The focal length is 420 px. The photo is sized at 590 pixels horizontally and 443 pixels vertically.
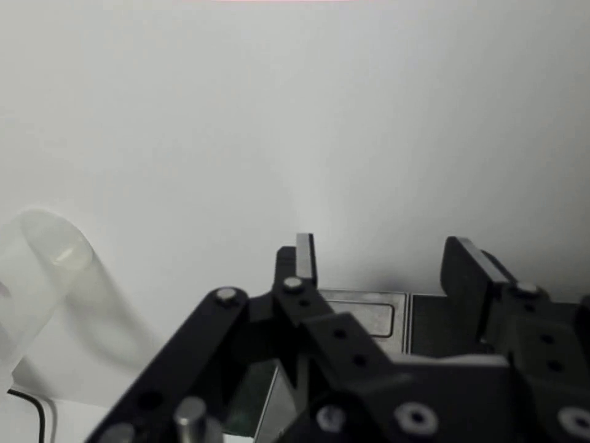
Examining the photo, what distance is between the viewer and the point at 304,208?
290 millimetres

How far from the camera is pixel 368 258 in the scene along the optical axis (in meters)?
0.30

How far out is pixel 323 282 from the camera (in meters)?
0.33

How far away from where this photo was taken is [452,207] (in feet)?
0.86

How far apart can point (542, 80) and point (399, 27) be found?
0.241ft

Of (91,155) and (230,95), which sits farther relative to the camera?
(91,155)

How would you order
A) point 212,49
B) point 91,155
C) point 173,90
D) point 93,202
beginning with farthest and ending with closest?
1. point 93,202
2. point 91,155
3. point 173,90
4. point 212,49

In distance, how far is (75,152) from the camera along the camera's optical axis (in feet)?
1.01

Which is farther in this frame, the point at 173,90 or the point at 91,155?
the point at 91,155

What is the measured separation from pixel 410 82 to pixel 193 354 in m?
0.18

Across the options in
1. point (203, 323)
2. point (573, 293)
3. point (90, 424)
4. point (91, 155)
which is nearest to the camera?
point (203, 323)

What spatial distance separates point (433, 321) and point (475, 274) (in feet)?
0.47

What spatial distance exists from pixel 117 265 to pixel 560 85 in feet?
1.18

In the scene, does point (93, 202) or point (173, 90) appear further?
point (93, 202)

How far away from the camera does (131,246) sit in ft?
1.19

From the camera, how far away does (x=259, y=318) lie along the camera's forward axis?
118mm

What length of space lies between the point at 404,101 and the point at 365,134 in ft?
0.09

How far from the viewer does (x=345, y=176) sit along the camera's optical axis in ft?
0.87

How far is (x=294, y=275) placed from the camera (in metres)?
0.13

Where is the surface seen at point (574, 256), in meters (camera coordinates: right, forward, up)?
(0.171, 0.262, -0.022)

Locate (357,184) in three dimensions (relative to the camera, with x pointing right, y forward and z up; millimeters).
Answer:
(39, 267, 24)

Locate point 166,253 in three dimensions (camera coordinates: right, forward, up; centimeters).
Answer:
(-10.9, 35.6, -2.7)

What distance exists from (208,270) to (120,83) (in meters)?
0.16
